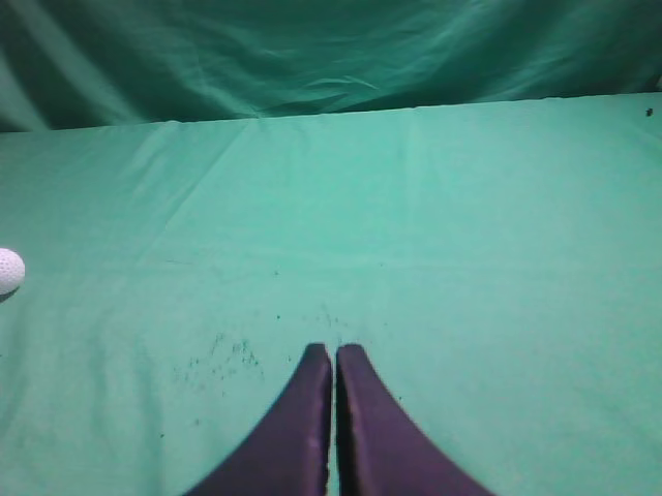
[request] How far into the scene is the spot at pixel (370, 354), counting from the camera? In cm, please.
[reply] 33.1
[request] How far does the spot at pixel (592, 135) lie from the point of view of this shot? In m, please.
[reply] 0.552
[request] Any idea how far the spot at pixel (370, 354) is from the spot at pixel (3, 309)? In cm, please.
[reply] 31.3
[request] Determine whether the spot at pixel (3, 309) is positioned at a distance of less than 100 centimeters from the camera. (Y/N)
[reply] Y
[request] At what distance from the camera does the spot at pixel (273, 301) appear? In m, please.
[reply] 0.389
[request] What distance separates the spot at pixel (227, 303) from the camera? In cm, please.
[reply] 39.4
